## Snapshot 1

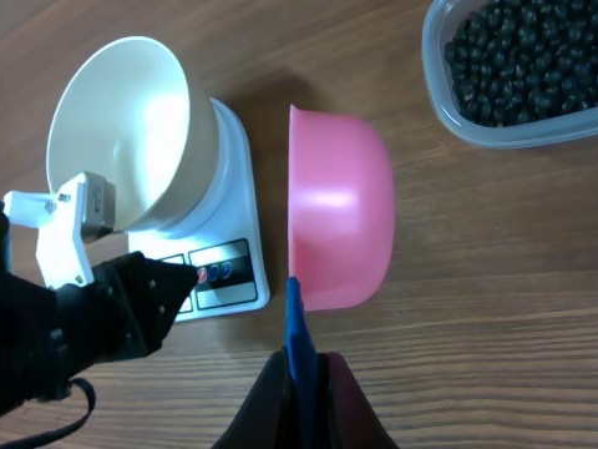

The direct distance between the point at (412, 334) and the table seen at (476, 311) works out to 5.0 cm.
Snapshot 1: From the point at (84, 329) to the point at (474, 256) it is 26.6 cm.
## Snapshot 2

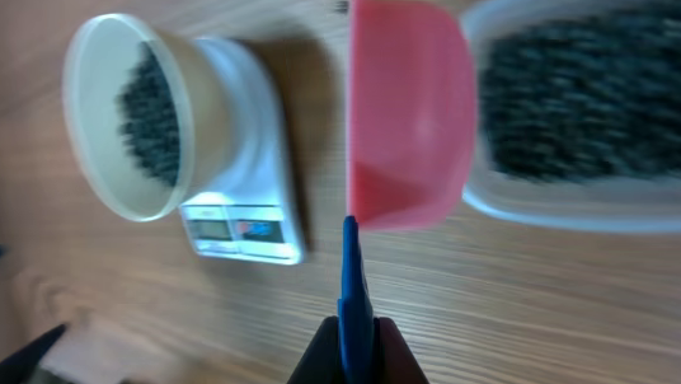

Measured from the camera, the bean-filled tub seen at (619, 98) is 20.6 cm away.
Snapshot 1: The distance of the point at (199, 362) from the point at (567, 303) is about 31.3 cm.
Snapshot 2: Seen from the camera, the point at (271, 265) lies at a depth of 43.7 cm.
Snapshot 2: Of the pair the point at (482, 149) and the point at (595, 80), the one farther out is the point at (482, 149).
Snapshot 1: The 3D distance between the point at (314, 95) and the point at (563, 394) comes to 30.0 cm.
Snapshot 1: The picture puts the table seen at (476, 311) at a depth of 28.6 cm.
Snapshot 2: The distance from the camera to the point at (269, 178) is 37.5 cm.
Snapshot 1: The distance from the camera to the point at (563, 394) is 25.6 cm.
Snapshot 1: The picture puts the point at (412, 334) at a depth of 30.4 cm.
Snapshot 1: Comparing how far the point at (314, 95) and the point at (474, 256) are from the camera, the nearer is the point at (474, 256).
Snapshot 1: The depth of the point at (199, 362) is 39.1 cm.
